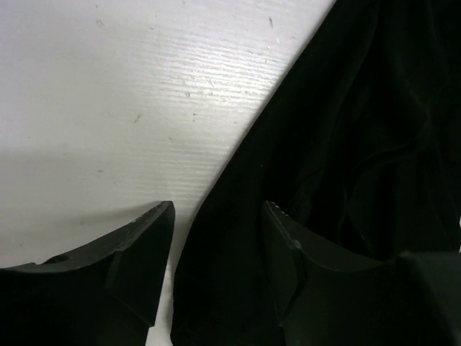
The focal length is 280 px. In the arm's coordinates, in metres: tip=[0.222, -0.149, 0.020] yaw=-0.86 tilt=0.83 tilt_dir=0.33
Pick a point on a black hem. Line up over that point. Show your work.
Black hem: pixel (216, 252)
Where the gripper would land: (209, 204)
Gap right in the picture ≈ 0.004 m
Gap up in the picture ≈ -0.030 m
Picture right, in the arm's axes = (cos(yaw), sin(yaw)) = (cos(-0.86), sin(-0.86)) = (0.652, -0.758)
Picture up, in the arm's axes = (-sin(yaw), cos(yaw)) = (0.758, 0.652)
Move = gap right · picture right + gap up · picture up = 0.004 · (0.652, -0.758) + (-0.030) · (0.758, 0.652) = (-0.020, -0.023) m
New position = tip + move = (0.222, -0.149) + (-0.020, -0.023) = (0.202, -0.172) m
Length of the move = √((-0.020)² + (-0.023)²) = 0.030 m
Lined up to begin with (within 0.02 m)? 0.030 ≥ 0.02, so no
